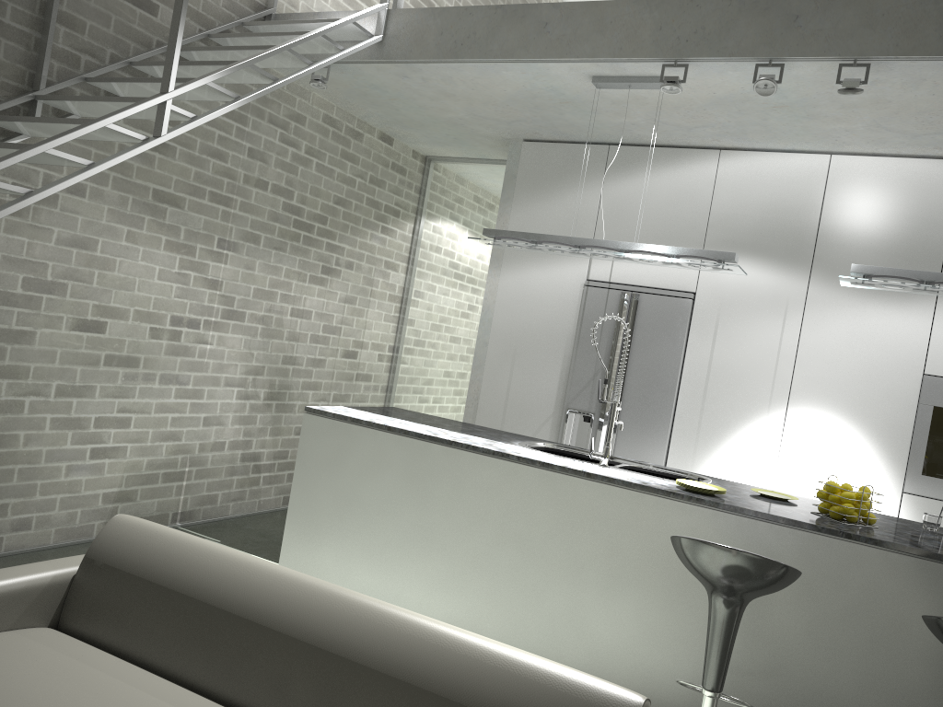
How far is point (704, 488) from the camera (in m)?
3.600
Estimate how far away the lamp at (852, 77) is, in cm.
366.8
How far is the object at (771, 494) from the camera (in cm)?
385.2
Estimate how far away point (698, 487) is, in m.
3.600
